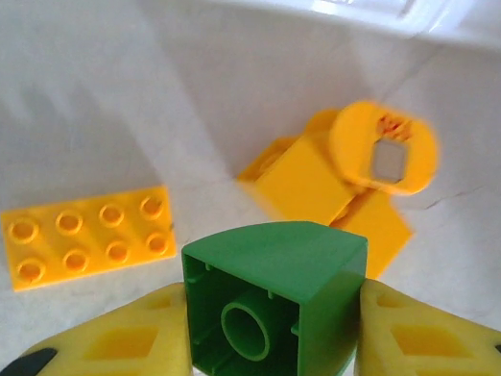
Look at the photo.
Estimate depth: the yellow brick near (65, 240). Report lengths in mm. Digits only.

151

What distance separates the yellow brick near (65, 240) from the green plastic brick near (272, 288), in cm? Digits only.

11.5

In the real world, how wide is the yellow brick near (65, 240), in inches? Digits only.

1.2

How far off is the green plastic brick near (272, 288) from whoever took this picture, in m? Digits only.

0.072

